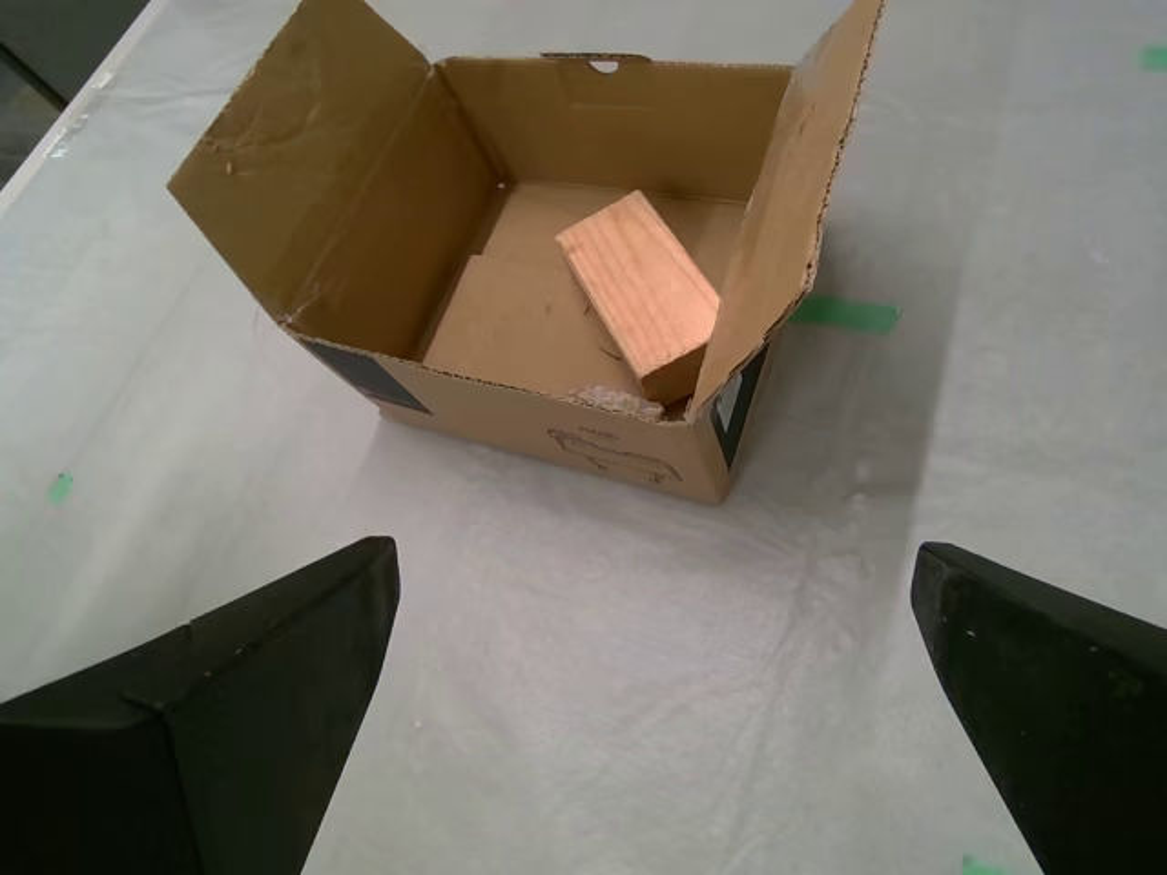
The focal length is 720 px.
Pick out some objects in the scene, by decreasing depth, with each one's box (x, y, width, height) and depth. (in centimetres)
open cardboard box: [170, 0, 713, 501]; 43.3 cm
wooden block: [556, 191, 162, 214]; 38.9 cm

